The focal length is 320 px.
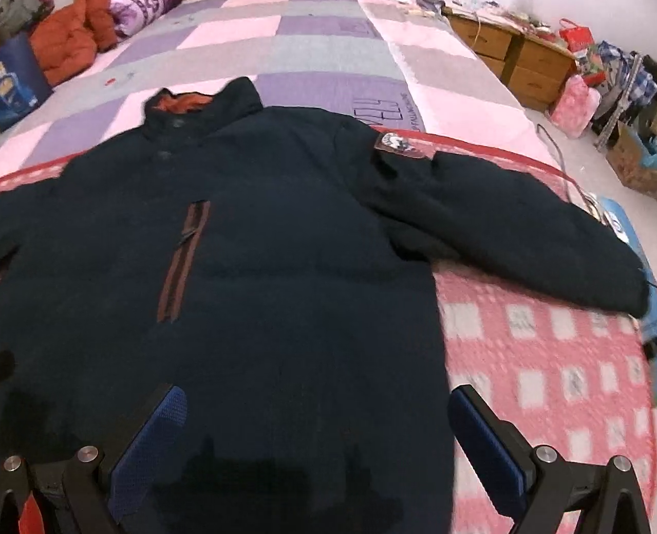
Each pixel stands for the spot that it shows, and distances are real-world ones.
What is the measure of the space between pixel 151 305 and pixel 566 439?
0.479 meters

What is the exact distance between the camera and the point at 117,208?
34.6cm

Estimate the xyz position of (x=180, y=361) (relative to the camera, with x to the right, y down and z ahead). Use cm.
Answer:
(-13.0, 8.1, 24.4)

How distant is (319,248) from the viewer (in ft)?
0.997

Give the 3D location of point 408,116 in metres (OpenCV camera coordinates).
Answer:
(0.146, -0.278, 0.518)

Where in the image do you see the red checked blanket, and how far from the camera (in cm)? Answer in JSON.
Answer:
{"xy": [560, 358], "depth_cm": 29.6}

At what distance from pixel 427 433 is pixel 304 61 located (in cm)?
75.9

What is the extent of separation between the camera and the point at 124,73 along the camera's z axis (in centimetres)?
68.7

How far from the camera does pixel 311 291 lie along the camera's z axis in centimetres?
28.5

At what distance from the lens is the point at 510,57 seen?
1301 millimetres

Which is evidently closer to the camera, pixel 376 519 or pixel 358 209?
pixel 376 519

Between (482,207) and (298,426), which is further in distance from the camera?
(482,207)

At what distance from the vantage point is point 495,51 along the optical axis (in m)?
1.275

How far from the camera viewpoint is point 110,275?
291mm

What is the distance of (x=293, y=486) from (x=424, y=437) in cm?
11.6

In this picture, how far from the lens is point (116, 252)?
308 millimetres

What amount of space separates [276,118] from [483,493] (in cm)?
53.0

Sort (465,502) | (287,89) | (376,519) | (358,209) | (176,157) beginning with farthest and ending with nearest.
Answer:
1. (287,89)
2. (176,157)
3. (358,209)
4. (465,502)
5. (376,519)
